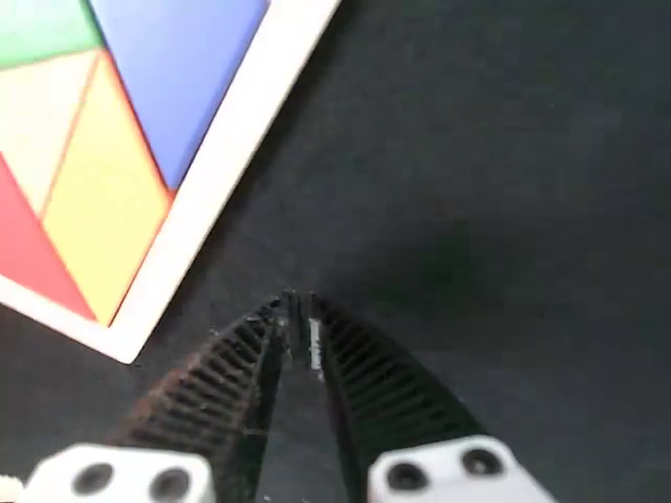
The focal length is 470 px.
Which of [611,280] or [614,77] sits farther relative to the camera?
[611,280]

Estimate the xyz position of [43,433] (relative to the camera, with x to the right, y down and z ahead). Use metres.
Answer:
(-0.108, 0.071, 0.180)

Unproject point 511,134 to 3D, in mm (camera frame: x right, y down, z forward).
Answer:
(42, -26, 111)

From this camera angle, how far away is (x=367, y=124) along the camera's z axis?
0.113 m

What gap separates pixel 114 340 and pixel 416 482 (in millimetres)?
106

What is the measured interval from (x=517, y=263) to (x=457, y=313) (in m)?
0.022

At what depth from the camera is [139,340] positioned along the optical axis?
0.473ft

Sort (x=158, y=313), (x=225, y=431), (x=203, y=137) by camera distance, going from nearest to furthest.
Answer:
(x=225, y=431) → (x=203, y=137) → (x=158, y=313)

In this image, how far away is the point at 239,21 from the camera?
0.098m

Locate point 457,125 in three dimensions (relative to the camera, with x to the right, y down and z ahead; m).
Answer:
(0.030, -0.028, 0.111)

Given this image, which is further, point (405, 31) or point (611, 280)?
point (611, 280)

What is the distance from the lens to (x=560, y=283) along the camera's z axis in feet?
0.427

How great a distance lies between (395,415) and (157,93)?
8.4cm

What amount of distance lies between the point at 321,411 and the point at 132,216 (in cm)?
8.9

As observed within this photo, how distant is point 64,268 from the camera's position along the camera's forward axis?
0.431ft

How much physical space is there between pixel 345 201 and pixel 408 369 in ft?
0.149

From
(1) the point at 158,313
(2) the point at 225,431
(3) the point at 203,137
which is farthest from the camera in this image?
(1) the point at 158,313

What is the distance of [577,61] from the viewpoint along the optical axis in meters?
0.103

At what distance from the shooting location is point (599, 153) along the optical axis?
4.41 inches

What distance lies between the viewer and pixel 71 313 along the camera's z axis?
0.141 meters

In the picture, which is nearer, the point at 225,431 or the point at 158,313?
the point at 225,431

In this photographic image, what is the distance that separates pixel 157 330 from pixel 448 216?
95 millimetres

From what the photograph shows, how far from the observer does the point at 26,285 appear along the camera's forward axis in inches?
5.36
